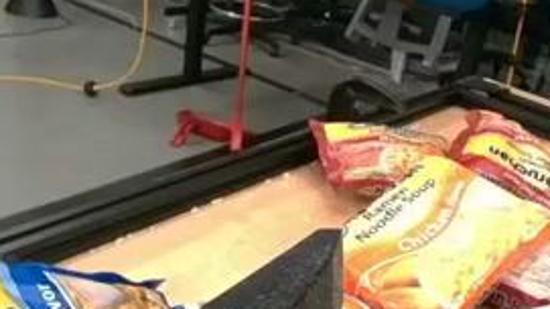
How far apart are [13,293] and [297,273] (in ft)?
0.69

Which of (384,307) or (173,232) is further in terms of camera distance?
(173,232)

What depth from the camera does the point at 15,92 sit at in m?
2.81

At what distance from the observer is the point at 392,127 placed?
70.1 centimetres

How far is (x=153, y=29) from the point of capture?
3.55 meters

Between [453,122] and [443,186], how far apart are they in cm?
33.2

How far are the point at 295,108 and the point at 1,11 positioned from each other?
5.631 feet

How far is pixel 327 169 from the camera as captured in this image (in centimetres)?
54.7

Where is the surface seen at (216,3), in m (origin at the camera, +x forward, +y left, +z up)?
(3.415, 0.279, 0.763)

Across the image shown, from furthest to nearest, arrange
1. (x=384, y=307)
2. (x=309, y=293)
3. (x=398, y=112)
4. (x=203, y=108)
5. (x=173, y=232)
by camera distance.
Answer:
(x=203, y=108) > (x=398, y=112) > (x=173, y=232) > (x=384, y=307) > (x=309, y=293)

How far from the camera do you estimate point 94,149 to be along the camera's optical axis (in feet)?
8.04

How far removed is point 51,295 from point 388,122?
0.47 m

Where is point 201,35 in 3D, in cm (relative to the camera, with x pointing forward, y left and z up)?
(291.7, 29.6, 50.9)

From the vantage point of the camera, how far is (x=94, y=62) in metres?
3.13

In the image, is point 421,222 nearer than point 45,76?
Yes

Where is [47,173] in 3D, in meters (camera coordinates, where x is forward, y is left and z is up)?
(2.272, 0.703, -0.060)

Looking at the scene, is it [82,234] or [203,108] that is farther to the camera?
[203,108]

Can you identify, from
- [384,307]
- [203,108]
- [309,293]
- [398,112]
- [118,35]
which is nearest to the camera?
[309,293]

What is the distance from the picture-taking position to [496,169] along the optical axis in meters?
0.48

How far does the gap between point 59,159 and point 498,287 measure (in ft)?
6.99

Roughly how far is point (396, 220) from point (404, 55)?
8.192 ft

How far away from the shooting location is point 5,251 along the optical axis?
1.307ft

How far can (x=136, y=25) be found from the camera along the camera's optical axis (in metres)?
3.65
